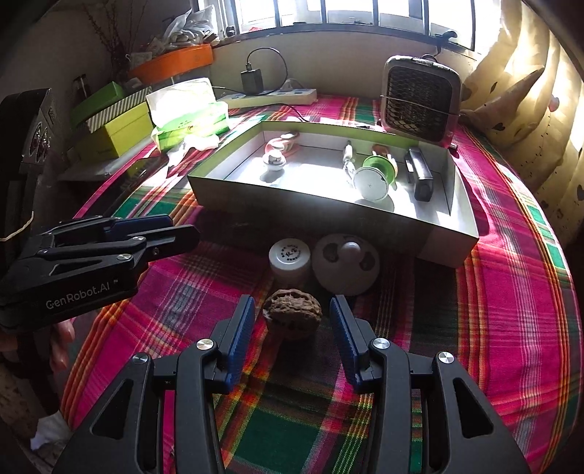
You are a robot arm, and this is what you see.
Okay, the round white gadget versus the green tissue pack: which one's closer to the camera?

the round white gadget

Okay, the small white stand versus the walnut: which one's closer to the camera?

the walnut

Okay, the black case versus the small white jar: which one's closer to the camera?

the small white jar

